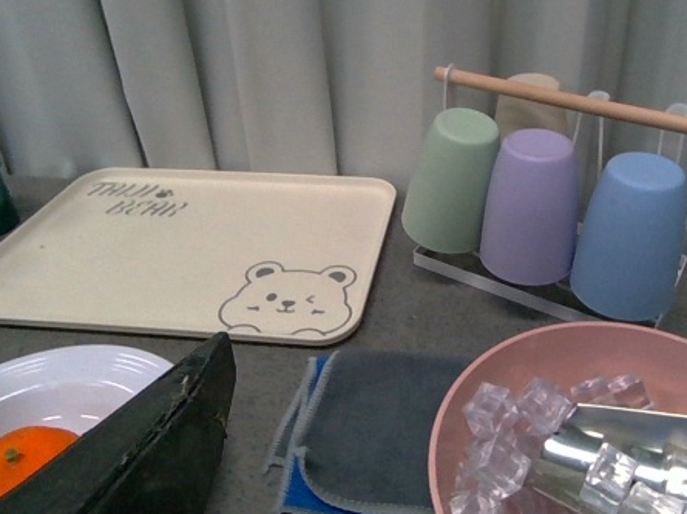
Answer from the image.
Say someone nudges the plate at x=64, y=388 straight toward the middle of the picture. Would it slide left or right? right
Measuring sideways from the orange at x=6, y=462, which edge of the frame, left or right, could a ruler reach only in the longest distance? right
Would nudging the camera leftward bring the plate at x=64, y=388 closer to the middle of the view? yes
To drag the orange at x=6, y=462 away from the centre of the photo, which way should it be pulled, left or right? left
